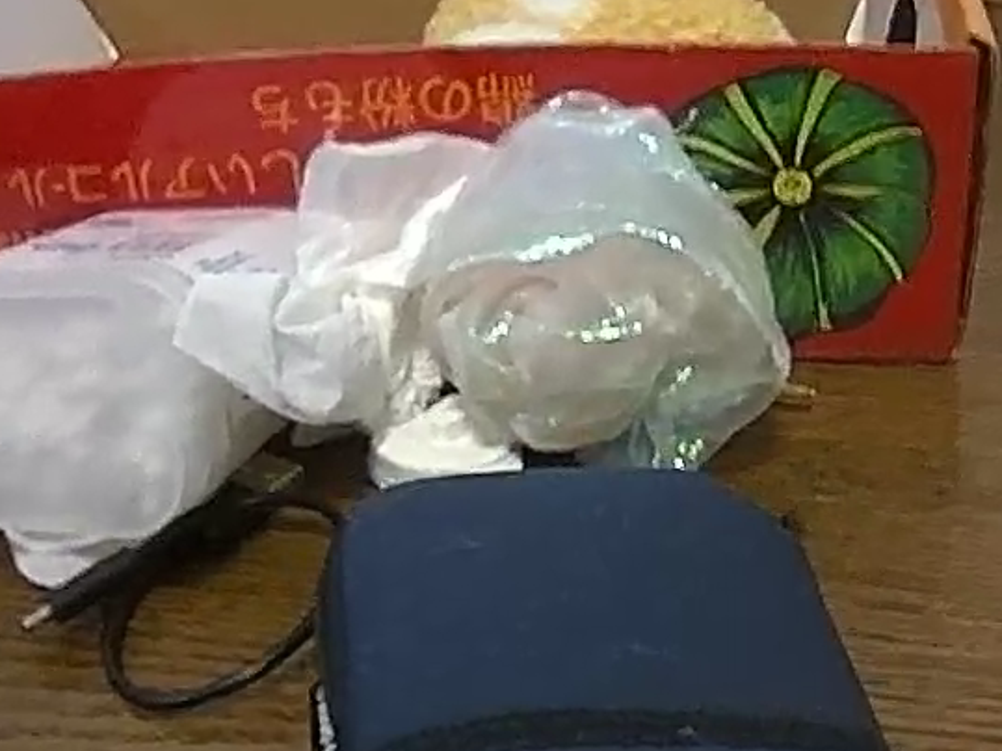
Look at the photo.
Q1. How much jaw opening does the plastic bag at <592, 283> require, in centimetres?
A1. 5.7 cm

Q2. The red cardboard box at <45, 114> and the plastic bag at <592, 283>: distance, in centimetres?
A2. 13.7 cm

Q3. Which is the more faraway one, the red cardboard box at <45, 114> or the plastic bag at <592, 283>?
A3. the red cardboard box

